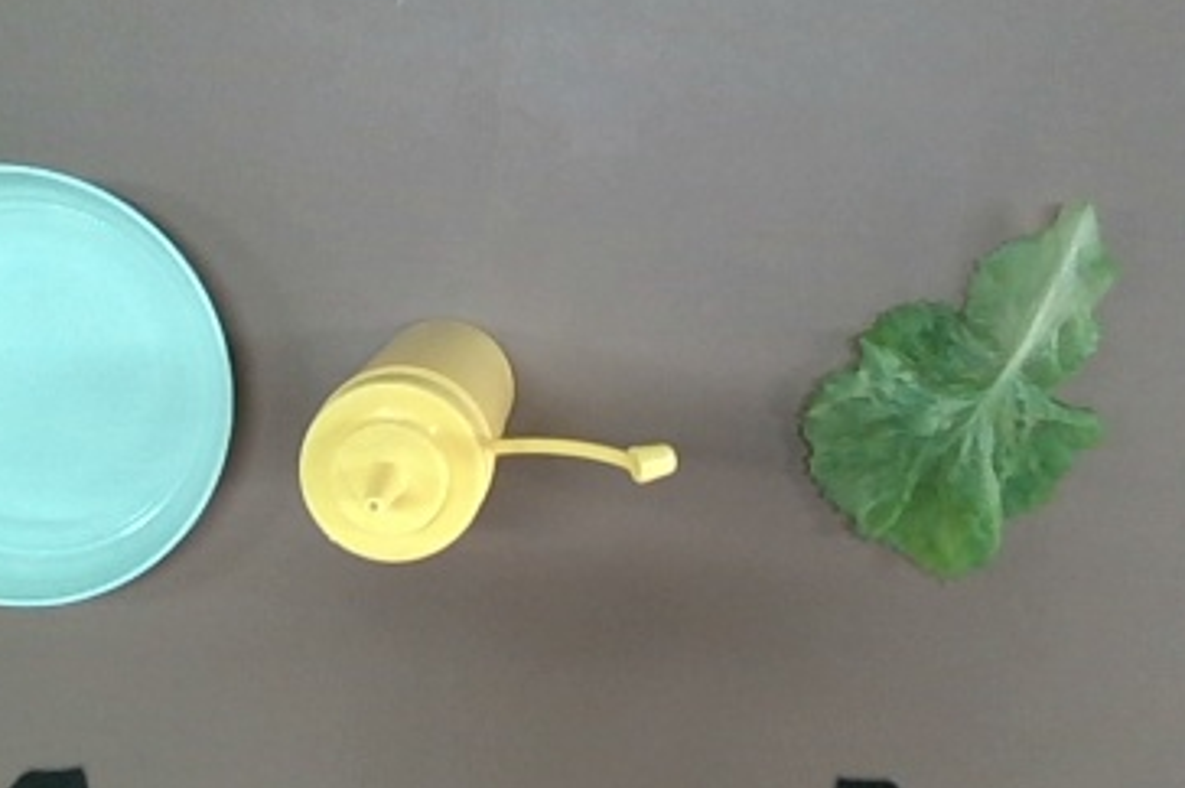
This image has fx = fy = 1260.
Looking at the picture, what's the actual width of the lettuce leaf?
103 mm
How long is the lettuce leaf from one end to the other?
166 mm
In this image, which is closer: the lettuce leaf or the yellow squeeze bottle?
the yellow squeeze bottle
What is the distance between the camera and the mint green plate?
570 mm
